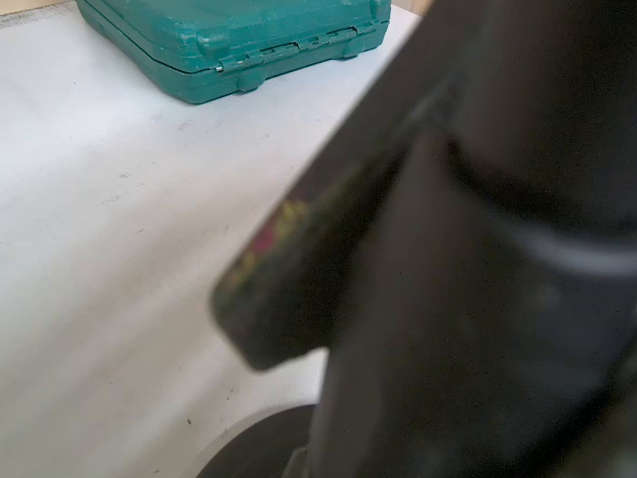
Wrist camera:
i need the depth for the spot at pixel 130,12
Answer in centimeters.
29.4 centimeters
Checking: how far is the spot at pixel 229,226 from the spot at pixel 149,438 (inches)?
4.4 inches
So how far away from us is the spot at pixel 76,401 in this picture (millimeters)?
163 millimeters
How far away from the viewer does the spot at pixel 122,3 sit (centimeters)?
29.9 centimeters
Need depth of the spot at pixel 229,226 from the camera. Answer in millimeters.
231 millimeters
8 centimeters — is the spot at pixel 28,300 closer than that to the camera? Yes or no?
no
